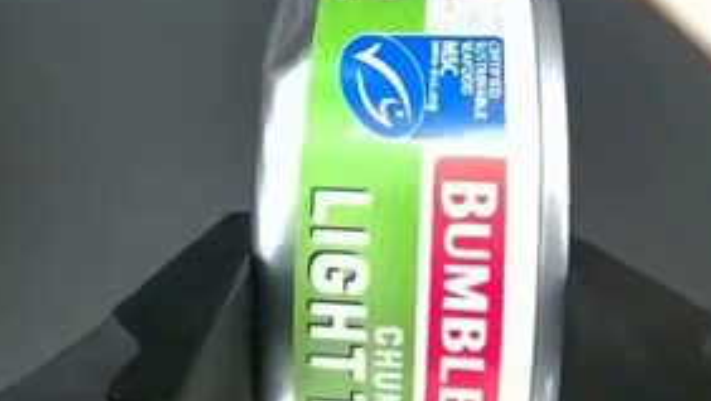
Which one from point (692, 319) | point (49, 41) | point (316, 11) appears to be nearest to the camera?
point (692, 319)

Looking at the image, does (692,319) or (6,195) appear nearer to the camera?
(692,319)

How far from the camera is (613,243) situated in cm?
18.2

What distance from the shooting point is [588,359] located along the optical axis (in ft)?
0.265

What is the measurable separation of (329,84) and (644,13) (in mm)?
101

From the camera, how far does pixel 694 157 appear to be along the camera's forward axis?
175 mm

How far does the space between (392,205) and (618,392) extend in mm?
29

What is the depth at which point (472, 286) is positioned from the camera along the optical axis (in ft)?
0.295

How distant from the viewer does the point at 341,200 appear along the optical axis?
90 mm

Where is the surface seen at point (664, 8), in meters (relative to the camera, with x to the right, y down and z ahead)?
(0.063, -0.039, 0.168)

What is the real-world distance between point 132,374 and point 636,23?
0.451ft

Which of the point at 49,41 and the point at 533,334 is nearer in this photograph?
the point at 533,334

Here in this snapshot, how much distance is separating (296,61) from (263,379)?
1.46 inches

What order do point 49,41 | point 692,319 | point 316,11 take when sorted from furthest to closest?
point 49,41
point 316,11
point 692,319

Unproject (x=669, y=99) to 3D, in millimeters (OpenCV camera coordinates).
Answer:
(65, -21, 173)

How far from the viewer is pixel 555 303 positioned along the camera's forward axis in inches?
3.36

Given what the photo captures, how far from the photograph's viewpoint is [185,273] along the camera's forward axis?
0.086m

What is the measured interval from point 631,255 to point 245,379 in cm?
11.7

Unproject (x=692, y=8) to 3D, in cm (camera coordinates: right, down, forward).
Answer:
(6.9, -3.9, 16.7)

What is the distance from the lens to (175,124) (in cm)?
18.2

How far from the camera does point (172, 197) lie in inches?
7.37

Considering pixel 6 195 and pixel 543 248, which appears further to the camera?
pixel 6 195

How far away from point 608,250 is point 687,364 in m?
0.117
